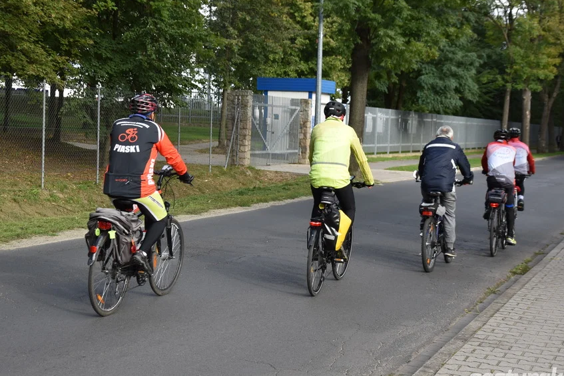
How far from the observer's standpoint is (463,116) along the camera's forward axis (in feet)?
203

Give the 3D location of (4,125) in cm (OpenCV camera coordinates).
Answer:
(-586, -132, 1546)

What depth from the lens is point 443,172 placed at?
8730mm

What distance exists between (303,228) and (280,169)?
12.5 m

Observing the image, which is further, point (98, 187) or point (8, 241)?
point (98, 187)

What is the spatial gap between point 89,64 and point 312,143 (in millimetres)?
11816

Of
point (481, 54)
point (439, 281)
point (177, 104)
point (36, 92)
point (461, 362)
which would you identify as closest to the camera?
point (461, 362)

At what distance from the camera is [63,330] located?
5.75m

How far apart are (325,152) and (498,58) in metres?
48.1

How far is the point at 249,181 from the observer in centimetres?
2092

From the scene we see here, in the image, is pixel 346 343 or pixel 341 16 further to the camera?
pixel 341 16

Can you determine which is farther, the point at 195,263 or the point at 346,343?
the point at 195,263

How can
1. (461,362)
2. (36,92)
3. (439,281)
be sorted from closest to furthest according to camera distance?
(461,362)
(439,281)
(36,92)

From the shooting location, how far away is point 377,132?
39349 mm

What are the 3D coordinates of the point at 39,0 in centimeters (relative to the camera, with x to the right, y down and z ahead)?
(-500, -387, 1505)

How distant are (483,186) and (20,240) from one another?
16.0m

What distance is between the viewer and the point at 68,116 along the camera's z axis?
16.8m

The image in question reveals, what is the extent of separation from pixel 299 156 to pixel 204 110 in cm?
721

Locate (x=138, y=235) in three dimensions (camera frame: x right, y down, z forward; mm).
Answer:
(-1232, 407, 6309)

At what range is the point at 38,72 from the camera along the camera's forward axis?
15681mm

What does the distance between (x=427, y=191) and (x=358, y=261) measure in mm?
1336

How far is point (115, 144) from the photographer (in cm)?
608

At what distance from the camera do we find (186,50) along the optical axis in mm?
18463
